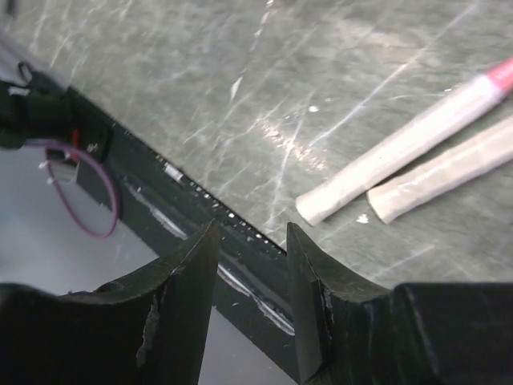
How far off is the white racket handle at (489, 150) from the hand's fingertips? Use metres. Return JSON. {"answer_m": 0.170}
